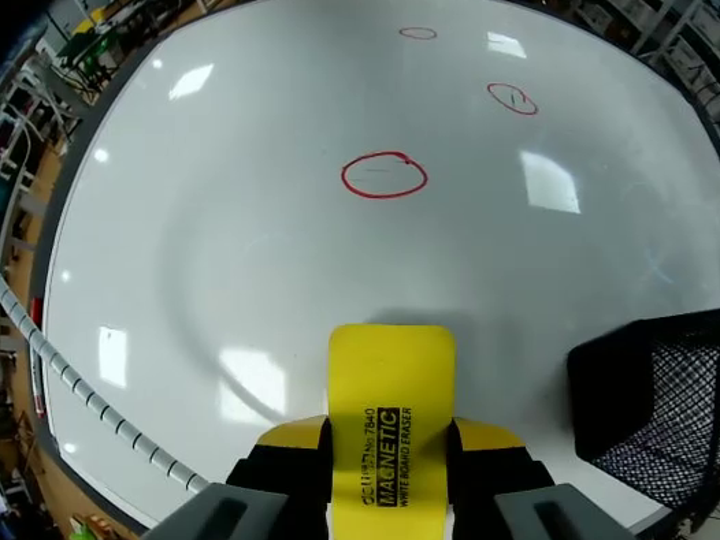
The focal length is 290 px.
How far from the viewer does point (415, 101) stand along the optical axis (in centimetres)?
16.5

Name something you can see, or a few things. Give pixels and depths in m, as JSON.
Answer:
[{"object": "eraser", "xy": [392, 434], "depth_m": 0.090}]

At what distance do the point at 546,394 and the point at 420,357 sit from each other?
0.08 m

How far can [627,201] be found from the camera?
13.7 centimetres

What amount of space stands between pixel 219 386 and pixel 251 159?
0.441ft

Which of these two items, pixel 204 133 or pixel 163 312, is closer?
pixel 163 312

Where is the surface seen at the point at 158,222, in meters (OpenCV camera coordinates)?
(-0.140, -0.036, 0.163)

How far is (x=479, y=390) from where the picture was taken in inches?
4.79

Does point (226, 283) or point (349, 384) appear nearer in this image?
point (349, 384)

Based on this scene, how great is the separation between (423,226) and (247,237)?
9.5 cm

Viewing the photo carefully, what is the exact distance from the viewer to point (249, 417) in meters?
0.13

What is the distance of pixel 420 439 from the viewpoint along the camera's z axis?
0.09 meters

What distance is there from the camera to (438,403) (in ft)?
0.30

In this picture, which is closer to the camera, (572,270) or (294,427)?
(294,427)

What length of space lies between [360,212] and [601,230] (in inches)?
5.94

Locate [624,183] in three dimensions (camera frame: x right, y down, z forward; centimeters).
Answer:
(19.4, -7.2, 14.0)

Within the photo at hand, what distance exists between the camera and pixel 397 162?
154mm

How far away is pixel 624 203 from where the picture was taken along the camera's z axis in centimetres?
13.7
